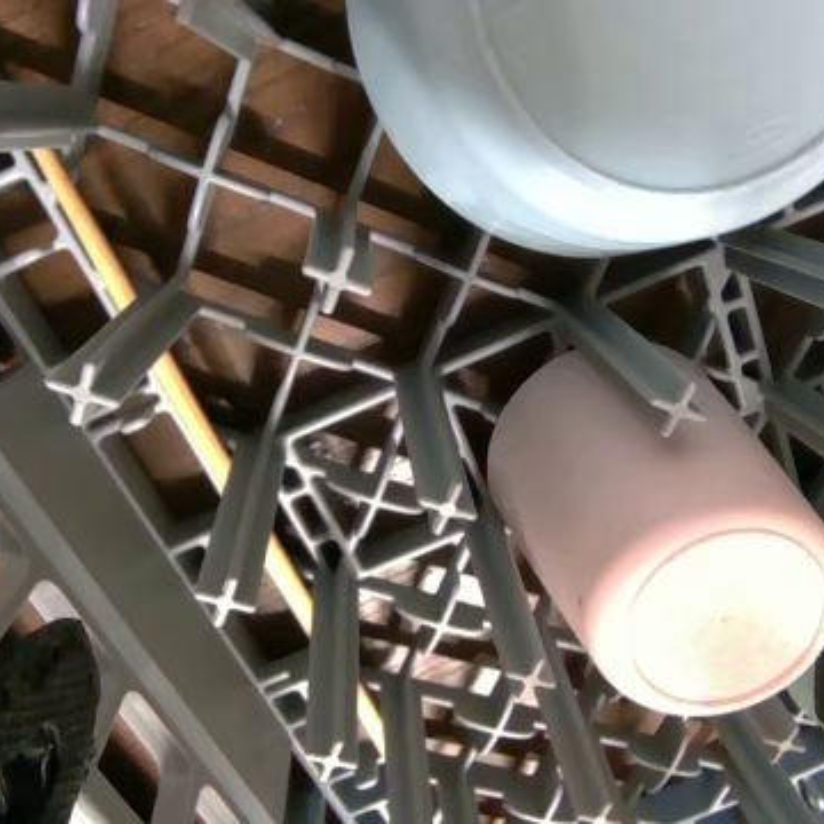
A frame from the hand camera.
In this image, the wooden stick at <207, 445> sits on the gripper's left.
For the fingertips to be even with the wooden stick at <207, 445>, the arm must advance 12.8 cm.
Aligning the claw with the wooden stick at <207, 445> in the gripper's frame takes 7.3 cm left and 3.3 cm down.
